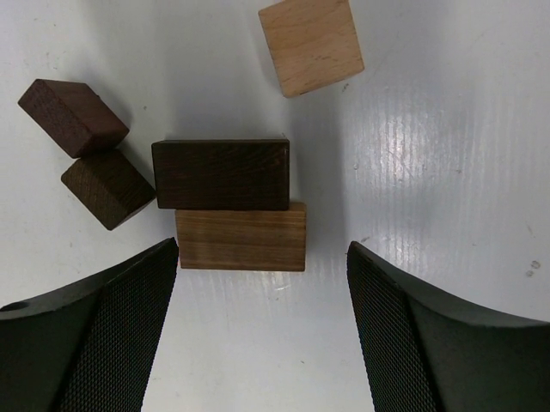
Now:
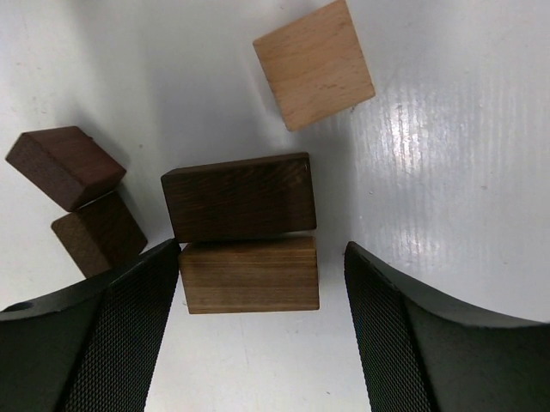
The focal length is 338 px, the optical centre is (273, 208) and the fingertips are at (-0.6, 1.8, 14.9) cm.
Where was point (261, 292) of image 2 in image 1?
[251, 250]
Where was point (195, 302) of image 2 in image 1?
[187, 256]
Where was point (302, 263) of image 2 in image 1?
[291, 225]
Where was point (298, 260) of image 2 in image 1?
[288, 221]
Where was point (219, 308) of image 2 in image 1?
[209, 264]
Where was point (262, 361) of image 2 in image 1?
[243, 326]
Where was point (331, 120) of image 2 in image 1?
[323, 95]
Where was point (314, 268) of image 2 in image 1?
[302, 229]
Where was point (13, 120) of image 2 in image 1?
[24, 73]
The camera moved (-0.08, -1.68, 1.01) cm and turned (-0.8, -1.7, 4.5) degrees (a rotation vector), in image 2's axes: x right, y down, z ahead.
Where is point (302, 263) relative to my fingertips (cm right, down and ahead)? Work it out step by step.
Same point in image 1: (291, 225)
Lens distortion: small
With the camera's turn undone = (291, 225) rotated by (0.8, 1.7, -4.5) degrees = (302, 218)
Parallax in y = 218 - 263 = -45 px
Pixels from centre = 218 - 208 = 10 px
Depth = (focal length * move down - pixels from centre * move ahead) / parallax = (338 * (-1.68) - 10 * 1.01) / (-45) = (-567.84 - 10.1) / (-45) = -577.94 / (-45) = 12.8 cm
Right of the camera = (x - centre x) * depth / focal length = (302 - 273) * 12.8 / 338 = 1.1 cm
Down from the camera = (y - centre y) * depth / focal length = (263 - 208) * 12.8 / 338 = 2.1 cm
From the fingertips = (right, down, depth) - fingertips = (1.1, 2.1, 12.8) - (-0.6, 1.8, 14.9) = (1.7, 0.3, -2.1) cm
Is that point where the fingertips would close? maybe
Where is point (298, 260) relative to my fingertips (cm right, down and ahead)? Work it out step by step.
Same point in image 1: (288, 221)
Lens distortion: small
With the camera's turn undone = (288, 221) rotated by (0.8, 1.7, -4.5) degrees = (299, 215)
Parallax in y = 215 - 260 = -45 px
Pixels from centre = 215 - 208 = 7 px
Depth = (focal length * move down - pixels from centre * move ahead) / parallax = (338 * (-1.68) - 7 * 1.01) / (-45) = (-567.84 - 7.07) / (-45) = -574.91 / (-45) = 12.8 cm
Right of the camera = (x - centre x) * depth / focal length = (298 - 273) * 12.8 / 338 = 0.9 cm
Down from the camera = (y - centre y) * depth / focal length = (260 - 208) * 12.8 / 338 = 2.0 cm
From the fingertips = (right, down, depth) - fingertips = (0.9, 2.0, 12.8) - (-0.6, 1.8, 14.9) = (1.5, 0.2, -2.1) cm
Is that point where the fingertips would close? maybe
